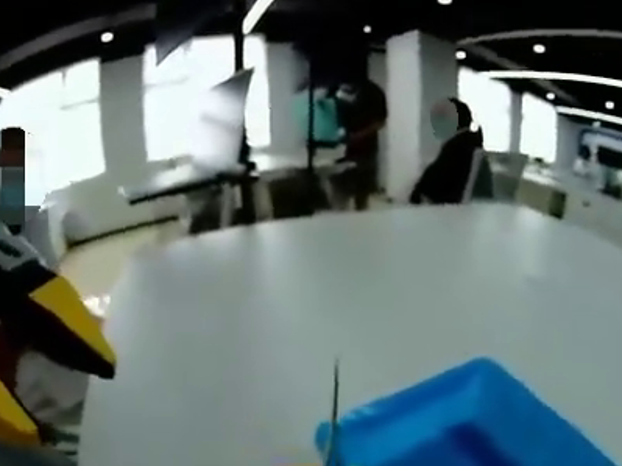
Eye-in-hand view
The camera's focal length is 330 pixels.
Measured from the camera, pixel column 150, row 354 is 28.0 cm away.
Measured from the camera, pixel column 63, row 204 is 315.9 cm away.
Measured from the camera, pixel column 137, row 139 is 335.9 cm away.
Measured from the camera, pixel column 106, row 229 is 345.8 cm away.
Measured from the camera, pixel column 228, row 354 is 28.0 cm away.
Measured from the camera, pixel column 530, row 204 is 265.0 cm away.
